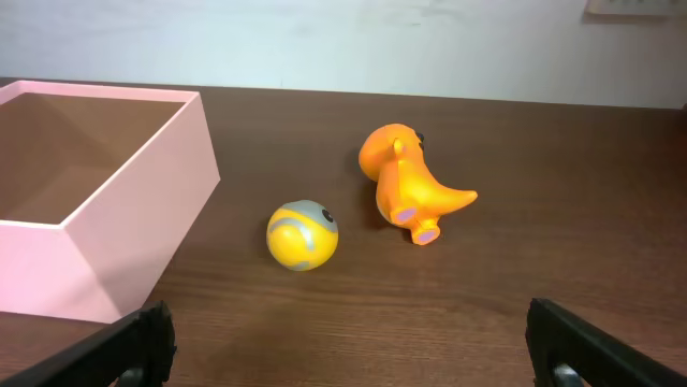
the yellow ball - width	5.8 cm
